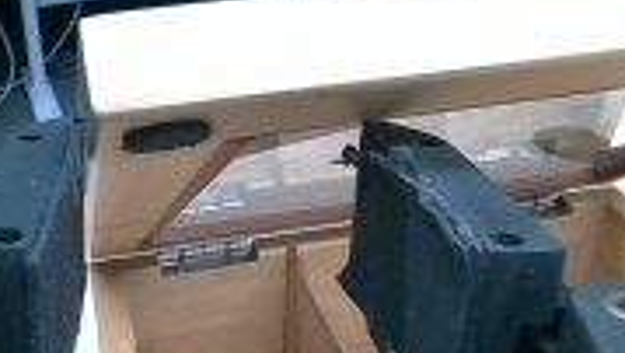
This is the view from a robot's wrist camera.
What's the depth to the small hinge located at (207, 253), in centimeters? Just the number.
31
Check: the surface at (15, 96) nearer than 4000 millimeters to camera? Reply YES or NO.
YES
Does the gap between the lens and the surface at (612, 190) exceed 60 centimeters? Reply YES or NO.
NO
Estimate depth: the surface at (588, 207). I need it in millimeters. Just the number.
331
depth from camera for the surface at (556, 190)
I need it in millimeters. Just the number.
328
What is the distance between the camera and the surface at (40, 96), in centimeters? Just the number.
191
